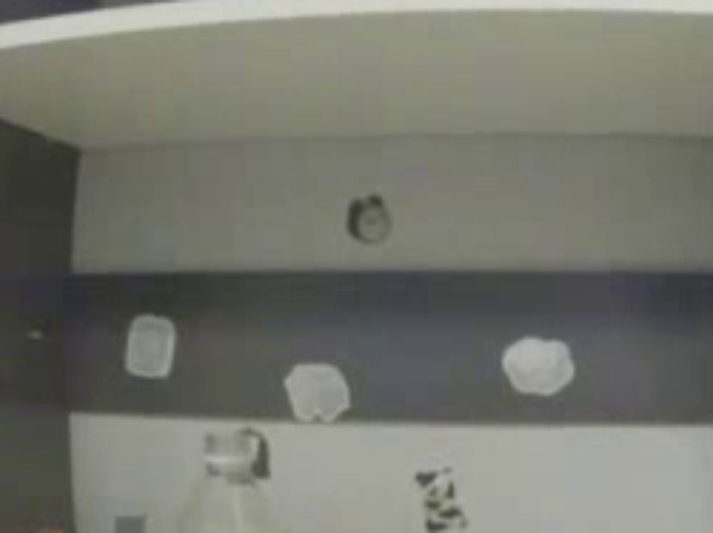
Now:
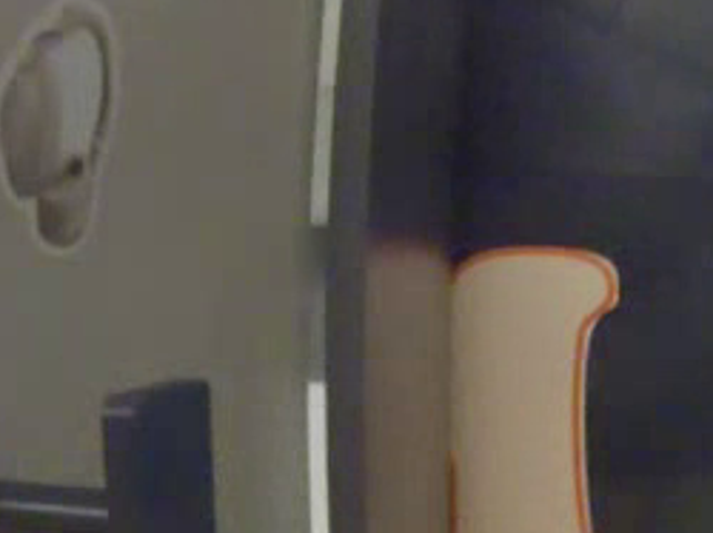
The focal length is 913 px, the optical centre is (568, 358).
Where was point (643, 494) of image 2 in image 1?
out of view
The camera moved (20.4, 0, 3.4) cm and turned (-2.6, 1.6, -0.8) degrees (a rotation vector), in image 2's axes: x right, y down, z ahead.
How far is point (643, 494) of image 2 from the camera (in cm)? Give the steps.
Same point in image 1: out of view, so can't triangulate
Depth: about 74.1 cm
